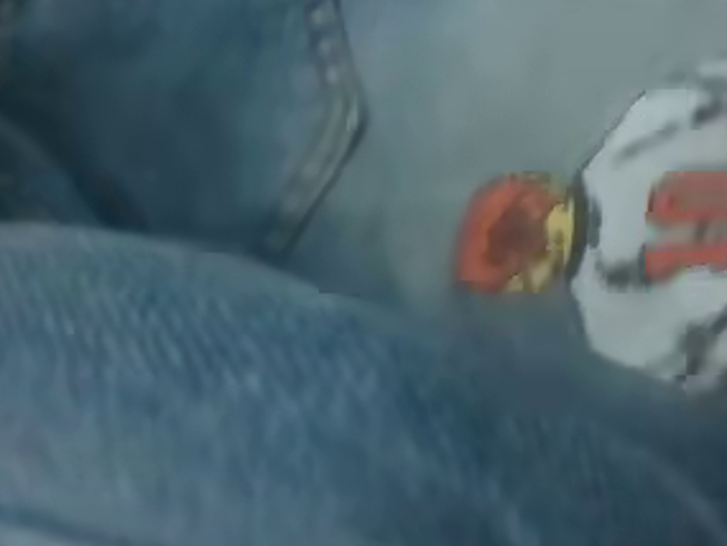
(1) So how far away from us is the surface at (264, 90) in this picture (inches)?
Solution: 14.2 inches
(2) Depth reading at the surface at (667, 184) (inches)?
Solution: 11.4 inches
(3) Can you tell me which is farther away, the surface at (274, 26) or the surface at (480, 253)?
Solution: The surface at (274, 26)
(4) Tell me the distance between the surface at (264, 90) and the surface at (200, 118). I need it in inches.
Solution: 0.8 inches
